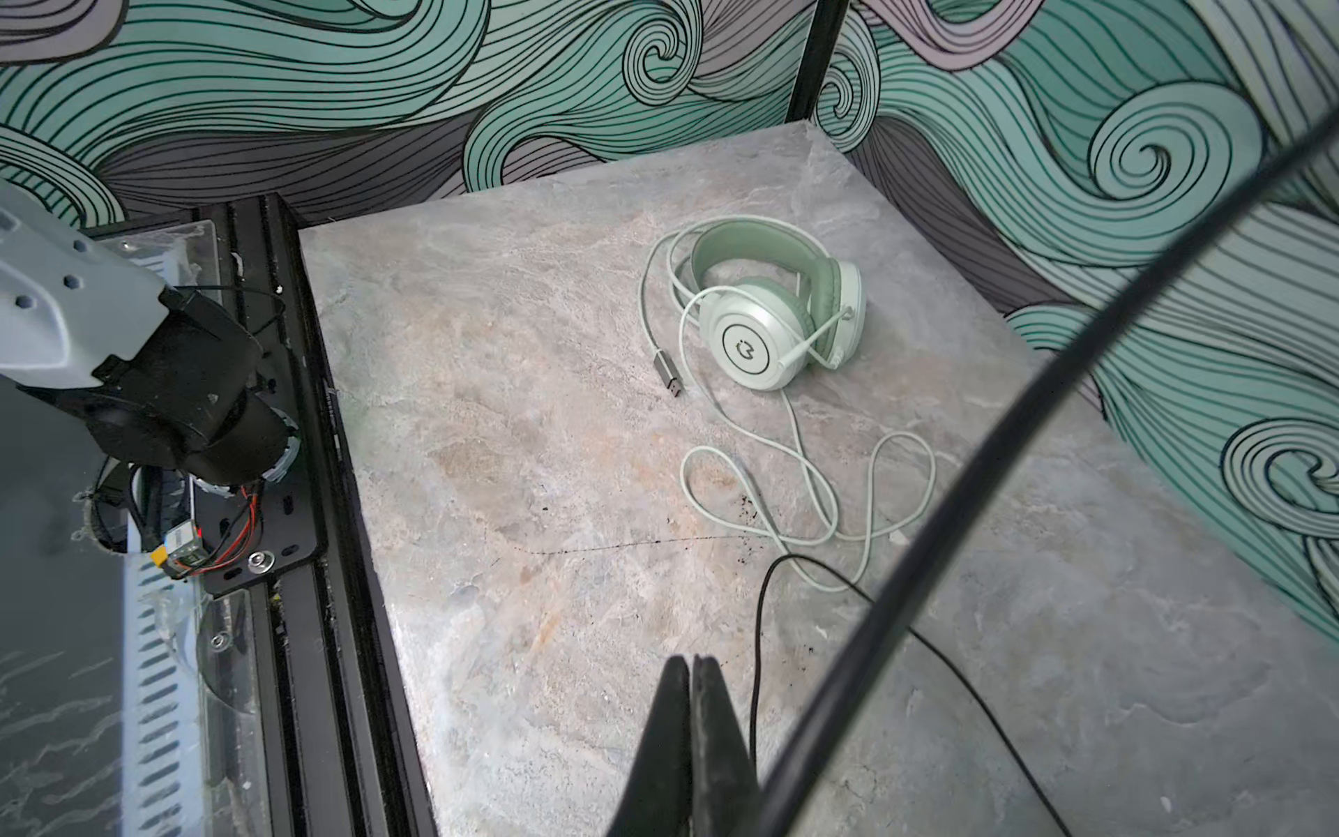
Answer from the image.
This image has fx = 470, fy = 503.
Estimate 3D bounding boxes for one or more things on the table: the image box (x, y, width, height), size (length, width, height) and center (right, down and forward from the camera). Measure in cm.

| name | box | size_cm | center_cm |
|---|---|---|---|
| green headphones | [667, 216, 198, 175] | [21.5, 16.6, 12.1] | [8.9, -12.9, 47.1] |

